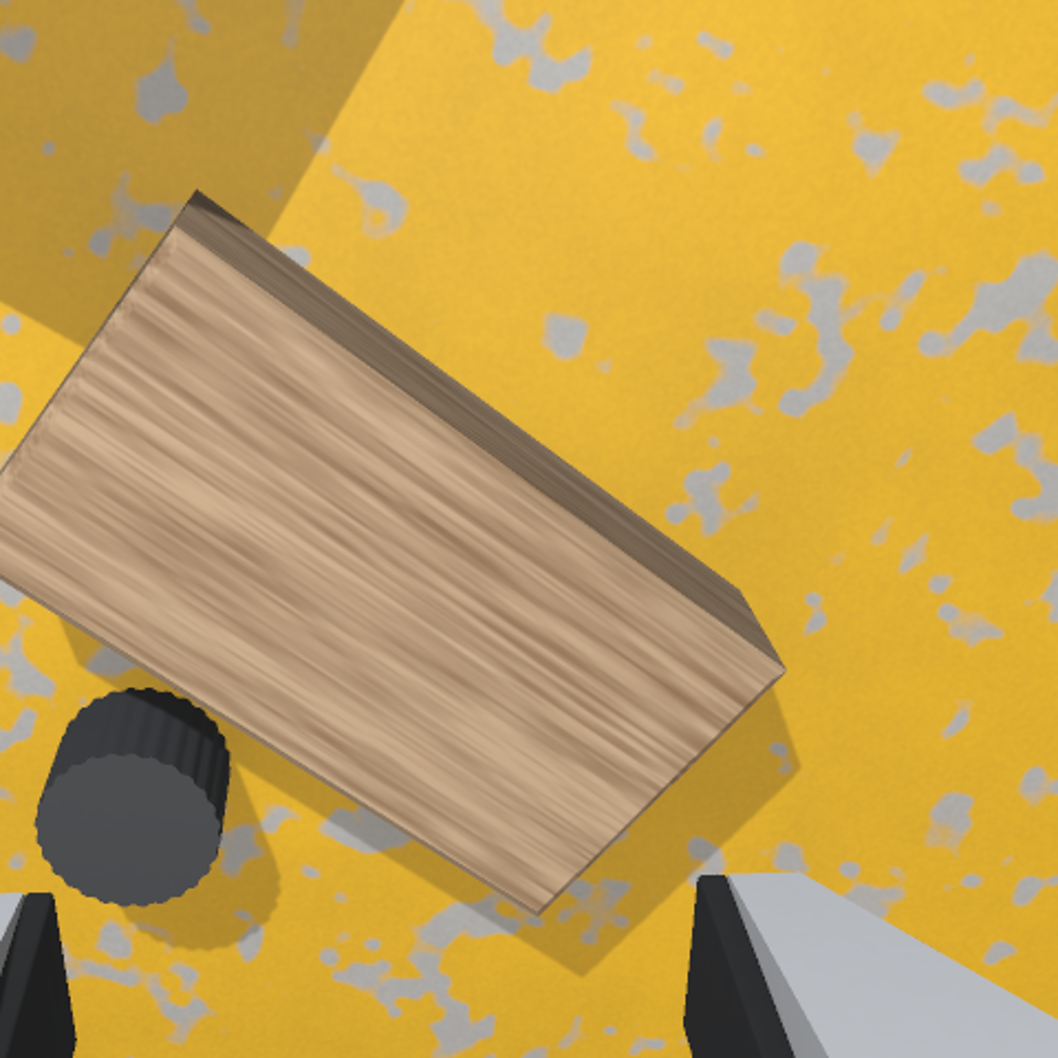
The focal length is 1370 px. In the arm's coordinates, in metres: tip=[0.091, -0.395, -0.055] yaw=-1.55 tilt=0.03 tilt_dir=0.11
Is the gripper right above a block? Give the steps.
Block: pixel (366, 567)
Spot straight below the gripper: (368, 640)
Gap right in the picture ≈ 0.000 m
Gap up in the picture ≈ 0.008 m
Picture right, in the arm's axes = (cos(yaw), sin(yaw)) = (cos(-1.55), sin(-1.55)) = (0.021, -1.000)
Picture up, in the arm's axes = (-sin(yaw), cos(yaw)) = (1.000, 0.021)
Move = gap right * picture right + gap up * picture up = 0.000 * (0.021, -1.000) + 0.008 * (1.000, 0.021) = (0.008, 0.000) m
Target = tip + move = (0.091, -0.395) + (0.008, 0.000) = (0.099, -0.395) m
Length of the move = sqrt(0.008^2 + 0.000^2) = 0.008 m
Lined up (within 0.02 m)? 0.008 < 0.02, so yes
